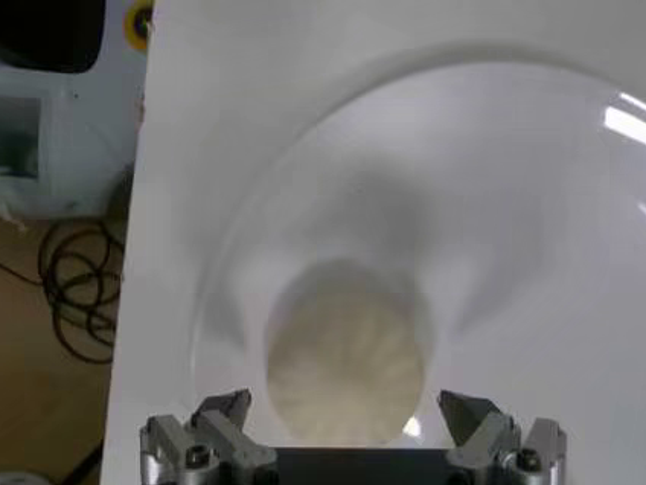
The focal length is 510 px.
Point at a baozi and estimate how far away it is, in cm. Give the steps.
Location: (346, 356)
Edges: (269, 361), (424, 370)
Span in pixels = √((424 - 269)² + (370 - 361)²) = 155 px
Real span ≈ 7.7 cm
Depth = focal length · real span / span in pixels = 510 · 7.7 / 155 = 25.3 cm
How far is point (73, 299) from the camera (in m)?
1.054
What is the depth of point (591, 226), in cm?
27.5
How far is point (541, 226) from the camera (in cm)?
27.5
